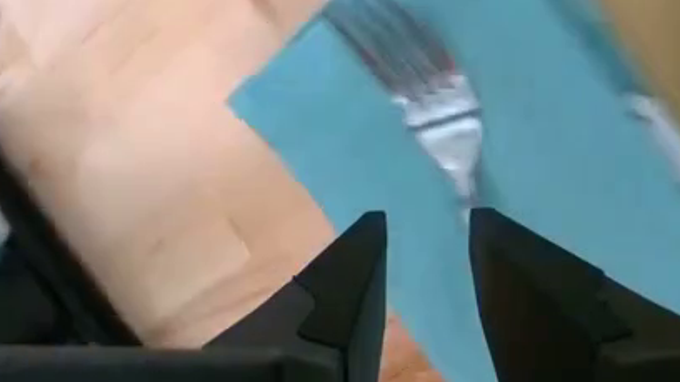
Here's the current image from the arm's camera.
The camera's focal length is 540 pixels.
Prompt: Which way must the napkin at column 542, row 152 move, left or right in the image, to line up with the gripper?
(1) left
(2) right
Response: (1) left

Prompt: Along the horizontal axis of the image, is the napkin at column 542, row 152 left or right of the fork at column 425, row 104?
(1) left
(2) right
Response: (2) right

